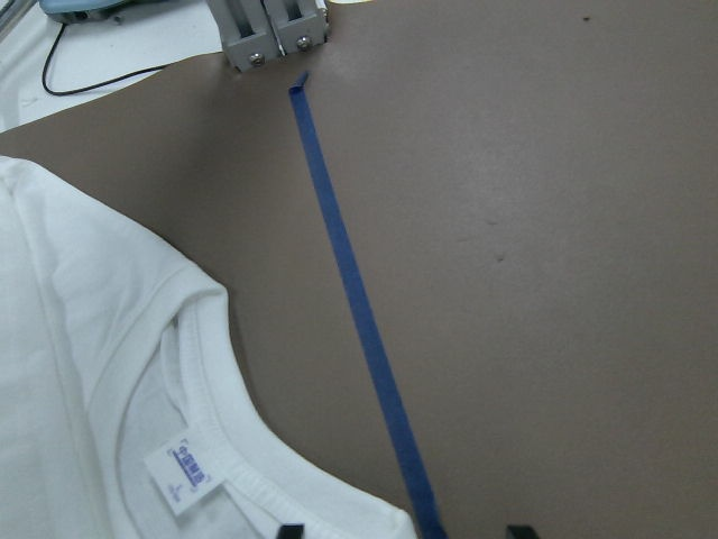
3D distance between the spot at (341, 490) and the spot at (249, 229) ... 6 inches
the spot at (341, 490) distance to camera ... 9 inches
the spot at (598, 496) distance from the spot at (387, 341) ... 4 inches
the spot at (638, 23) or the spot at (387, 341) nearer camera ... the spot at (387, 341)
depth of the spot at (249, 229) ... 12 inches
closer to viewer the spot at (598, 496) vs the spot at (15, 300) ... the spot at (598, 496)
